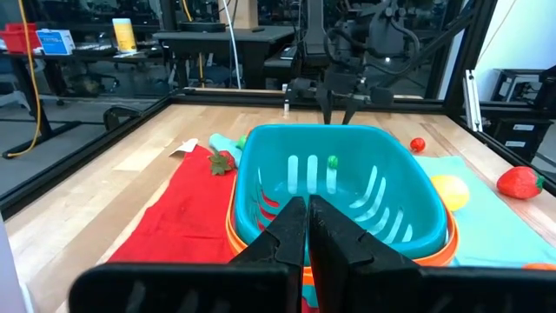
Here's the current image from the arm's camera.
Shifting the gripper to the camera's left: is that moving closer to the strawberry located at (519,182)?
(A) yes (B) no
(B) no
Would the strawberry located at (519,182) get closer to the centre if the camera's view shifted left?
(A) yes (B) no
(B) no
